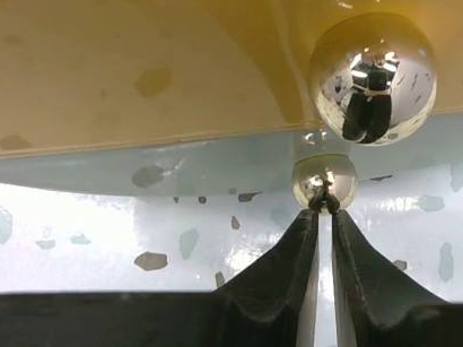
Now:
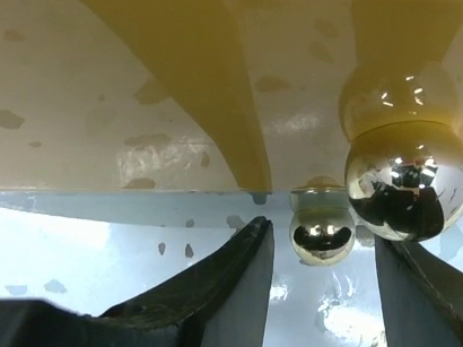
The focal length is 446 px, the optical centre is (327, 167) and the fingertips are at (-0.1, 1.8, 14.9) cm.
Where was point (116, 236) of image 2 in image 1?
[140, 212]
